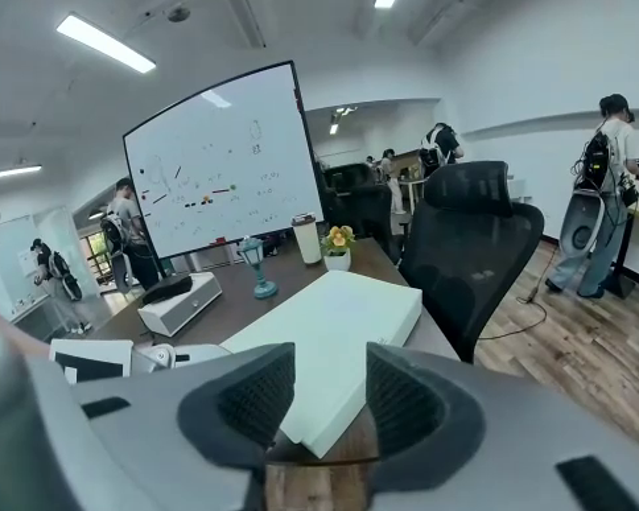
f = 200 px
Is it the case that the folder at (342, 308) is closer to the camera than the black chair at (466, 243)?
Yes
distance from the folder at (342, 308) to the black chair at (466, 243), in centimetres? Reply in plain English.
In the real scene, the folder at (342, 308) and the black chair at (466, 243) are separated by 50.2 centimetres, point to point.
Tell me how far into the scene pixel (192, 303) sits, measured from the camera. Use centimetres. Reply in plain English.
Relative to the camera, pixel (192, 303) sits at a depth of 56.3 centimetres.
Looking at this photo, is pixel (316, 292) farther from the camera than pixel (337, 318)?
Yes
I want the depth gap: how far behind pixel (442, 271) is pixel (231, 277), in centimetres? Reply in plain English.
From the viewpoint, pixel (231, 277) is farther than pixel (442, 271) by approximately 18.1 centimetres.
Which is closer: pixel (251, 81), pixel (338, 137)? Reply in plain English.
Comparing pixel (251, 81) with pixel (338, 137), the nearer to the camera is pixel (251, 81).
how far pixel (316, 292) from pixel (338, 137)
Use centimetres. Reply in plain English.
The Euclidean distance from pixel (316, 292) to pixel (338, 137) measures 432.5 centimetres.
